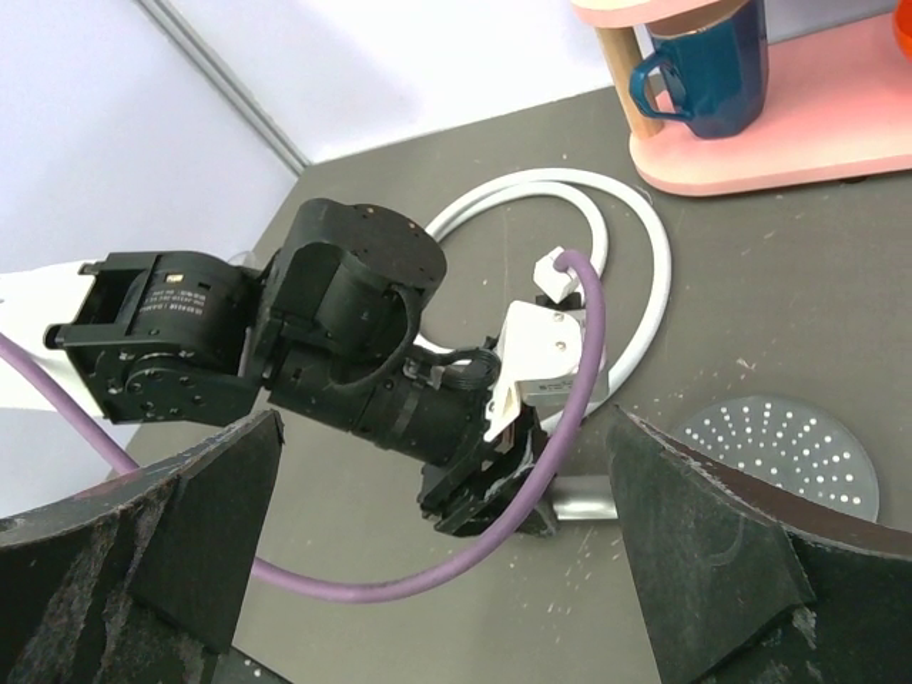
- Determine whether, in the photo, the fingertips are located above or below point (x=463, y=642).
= above
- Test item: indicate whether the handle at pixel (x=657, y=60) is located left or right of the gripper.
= right
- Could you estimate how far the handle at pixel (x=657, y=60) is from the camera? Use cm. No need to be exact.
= 43
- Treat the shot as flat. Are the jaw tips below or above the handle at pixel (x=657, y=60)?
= below
